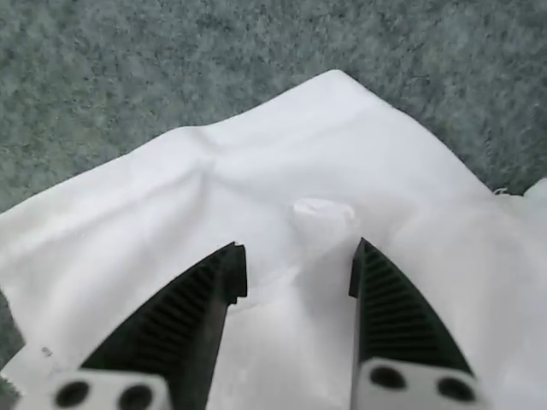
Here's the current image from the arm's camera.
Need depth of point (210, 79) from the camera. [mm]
approximately 136 millimeters

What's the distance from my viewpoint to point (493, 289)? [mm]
approximately 150 millimeters

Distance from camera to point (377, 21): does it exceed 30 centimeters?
no

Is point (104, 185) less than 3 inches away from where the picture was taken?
no

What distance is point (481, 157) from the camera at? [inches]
approximately 5.4 inches

